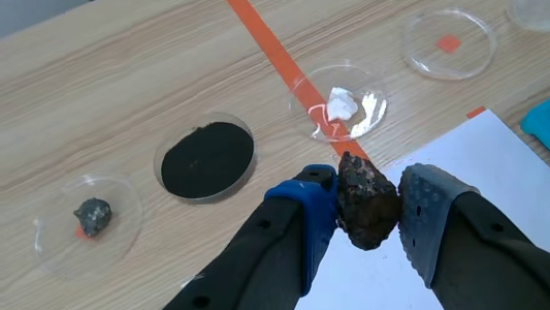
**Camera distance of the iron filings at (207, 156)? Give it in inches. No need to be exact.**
14

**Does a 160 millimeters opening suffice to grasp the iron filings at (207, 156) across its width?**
yes

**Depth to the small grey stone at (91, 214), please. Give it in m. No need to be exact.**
0.32

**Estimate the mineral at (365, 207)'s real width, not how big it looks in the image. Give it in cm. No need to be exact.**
2

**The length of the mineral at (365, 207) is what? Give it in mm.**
32

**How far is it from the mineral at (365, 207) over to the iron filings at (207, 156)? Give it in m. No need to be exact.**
0.25

